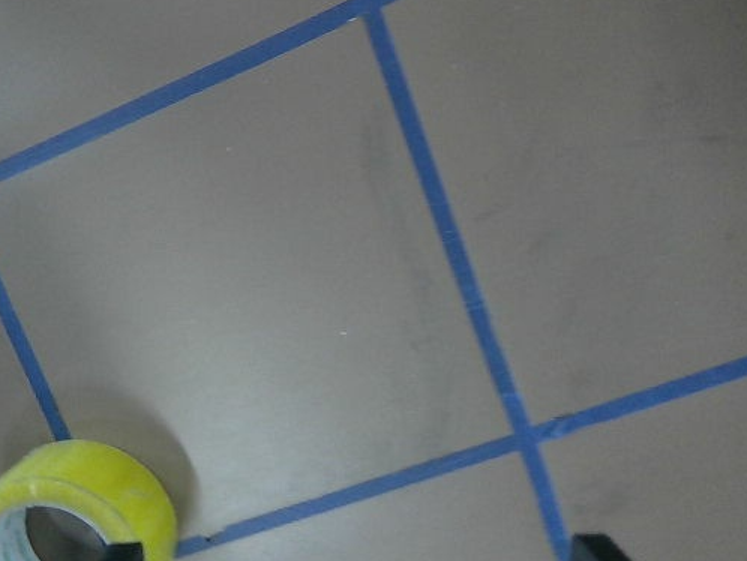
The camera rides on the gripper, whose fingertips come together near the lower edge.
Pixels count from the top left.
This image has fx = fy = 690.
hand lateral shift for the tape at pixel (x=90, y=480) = left: 4.8 in
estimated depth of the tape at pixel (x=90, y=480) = 14.2 in
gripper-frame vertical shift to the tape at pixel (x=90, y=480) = down: 2.1 in
